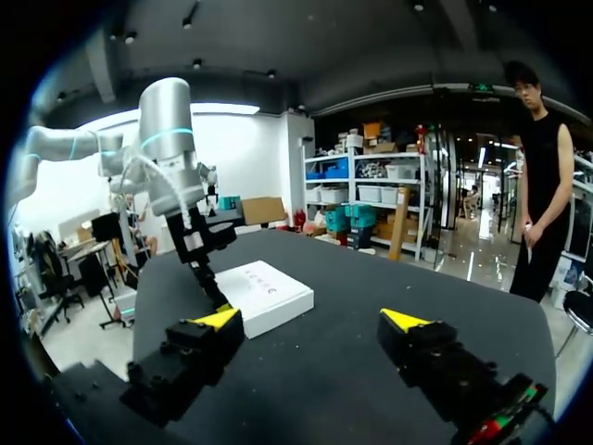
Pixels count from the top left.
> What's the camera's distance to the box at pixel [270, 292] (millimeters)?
That's 343 mm.
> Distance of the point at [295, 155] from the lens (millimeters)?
About 3676 mm.
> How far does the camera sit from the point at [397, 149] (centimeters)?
The depth is 223.6 cm.
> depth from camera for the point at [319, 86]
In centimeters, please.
286.0 cm from the camera.
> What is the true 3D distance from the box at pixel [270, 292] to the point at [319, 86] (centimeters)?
About 389.4 cm.
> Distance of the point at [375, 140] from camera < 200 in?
Yes.
